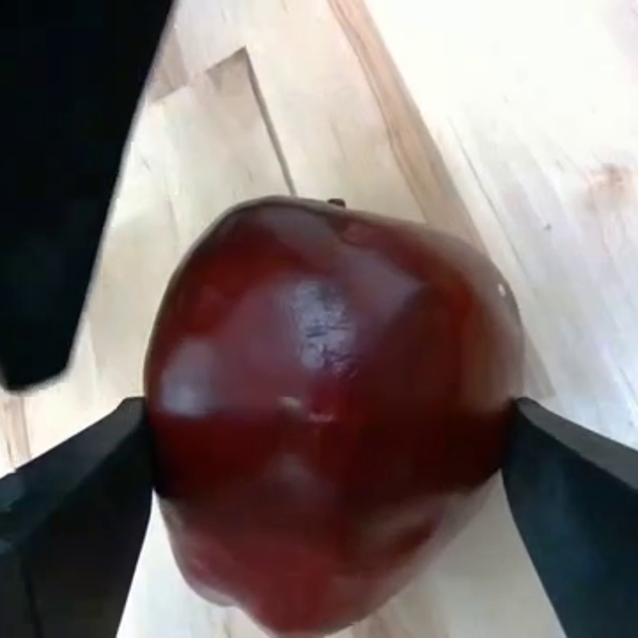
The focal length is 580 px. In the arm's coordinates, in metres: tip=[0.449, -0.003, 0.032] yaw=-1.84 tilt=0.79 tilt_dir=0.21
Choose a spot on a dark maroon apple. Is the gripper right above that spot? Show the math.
Dark maroon apple: pixel (325, 408)
Going straight down, the gripper lands at: (330, 424)
Gap right in the picture ≈ 0.008 m
Gap up in the picture ≈ -0.002 m
Picture right, in the arm's axes = (cos(yaw), sin(yaw)) = (cos(-1.84), sin(-1.84)) = (-0.266, -0.964)
Picture up, in the arm's axes = (-sin(yaw), cos(yaw)) = (0.964, -0.266)
Move = gap right * picture right + gap up * picture up = 0.008 * (-0.266, -0.964) + (-0.002) * (0.964, -0.266) = (-0.004, -0.007) m
New position = tip + move = (0.449, -0.003) + (-0.004, -0.007) = (0.445, -0.010) m
Distance to move = sqrt((-0.004)^2 + (-0.007)^2) = 0.008 m
Lined up (within 0.02 m)? 0.008 < 0.02, so yes
